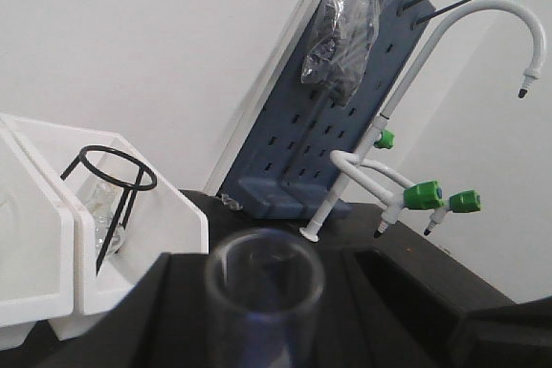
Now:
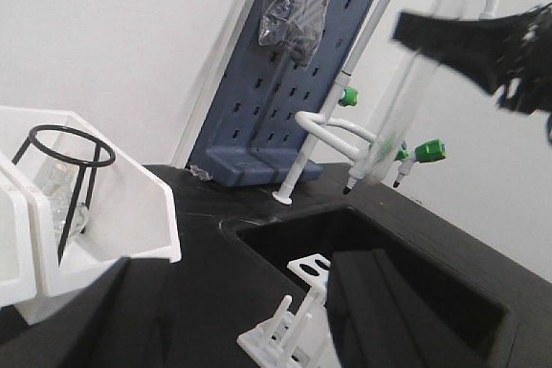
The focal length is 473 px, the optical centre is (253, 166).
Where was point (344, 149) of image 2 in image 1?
[377, 192]
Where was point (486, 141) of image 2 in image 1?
[522, 196]
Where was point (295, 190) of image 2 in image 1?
[322, 228]
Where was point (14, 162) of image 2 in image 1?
[63, 179]
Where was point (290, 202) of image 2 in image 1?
[317, 239]
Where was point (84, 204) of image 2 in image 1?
[121, 224]
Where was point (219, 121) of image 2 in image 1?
[254, 153]
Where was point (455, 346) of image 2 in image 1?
on the gripper
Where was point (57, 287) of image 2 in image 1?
[92, 305]
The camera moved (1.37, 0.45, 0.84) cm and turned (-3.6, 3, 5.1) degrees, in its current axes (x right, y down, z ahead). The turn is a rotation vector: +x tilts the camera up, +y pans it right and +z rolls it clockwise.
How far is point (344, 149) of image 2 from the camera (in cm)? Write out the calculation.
Match in image 1: (377, 192)
Lens distortion: small
With the camera's turn undone = (377, 192) rotated by (3.6, -3, -5.1) degrees = (351, 152)
Parallax in x = 351 - 344 = 7 px, too small to triangulate
Depth by eye ≈ 76.5 cm
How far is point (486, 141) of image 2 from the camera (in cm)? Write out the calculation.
Match in image 1: (522, 196)
Lens distortion: small
With the camera's turn undone = (522, 196) rotated by (3.6, -3, -5.1) degrees = (490, 144)
Parallax in x = 490 - 486 = 4 px, too small to triangulate
Depth by eye ≈ 134.8 cm
